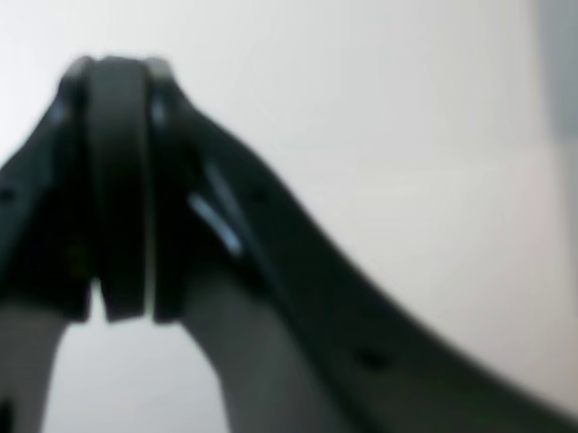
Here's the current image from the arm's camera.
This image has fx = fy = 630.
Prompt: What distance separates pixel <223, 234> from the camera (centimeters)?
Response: About 8.2 cm

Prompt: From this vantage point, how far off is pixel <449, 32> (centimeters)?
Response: About 35.3 cm

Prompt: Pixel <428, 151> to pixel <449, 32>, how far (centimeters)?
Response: About 7.4 cm

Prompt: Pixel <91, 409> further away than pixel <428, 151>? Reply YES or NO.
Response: NO

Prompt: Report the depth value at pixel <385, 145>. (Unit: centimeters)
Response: About 31.9 cm

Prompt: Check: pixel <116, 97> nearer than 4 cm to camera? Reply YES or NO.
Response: NO

